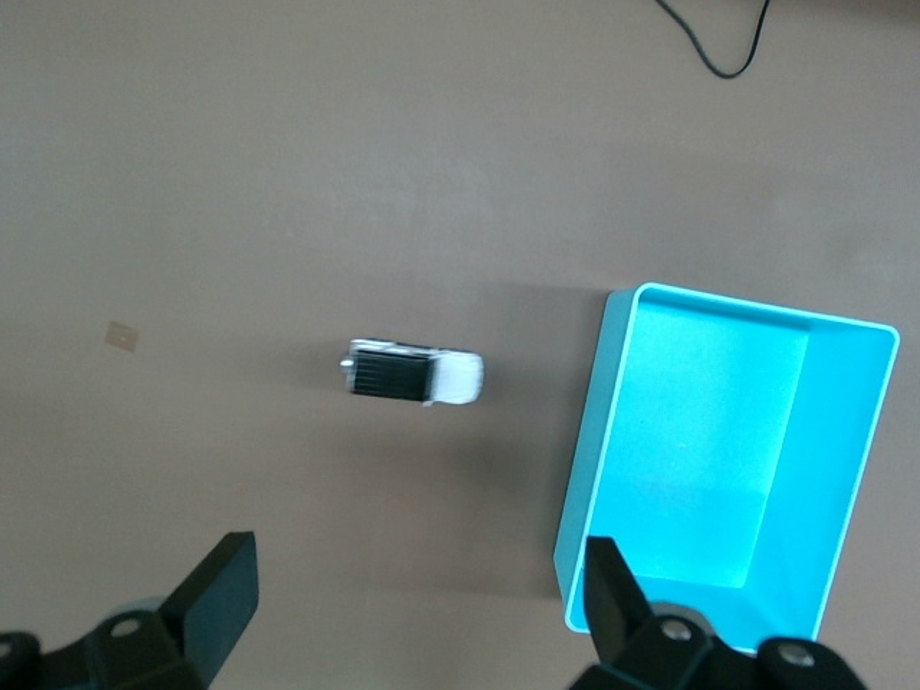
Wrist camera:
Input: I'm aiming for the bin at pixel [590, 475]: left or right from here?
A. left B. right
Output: B. right
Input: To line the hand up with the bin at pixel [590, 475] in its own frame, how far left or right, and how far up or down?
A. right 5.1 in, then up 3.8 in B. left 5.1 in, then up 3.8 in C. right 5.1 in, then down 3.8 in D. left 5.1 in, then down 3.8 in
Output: C. right 5.1 in, then down 3.8 in
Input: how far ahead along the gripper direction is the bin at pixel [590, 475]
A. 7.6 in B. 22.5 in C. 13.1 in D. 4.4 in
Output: C. 13.1 in
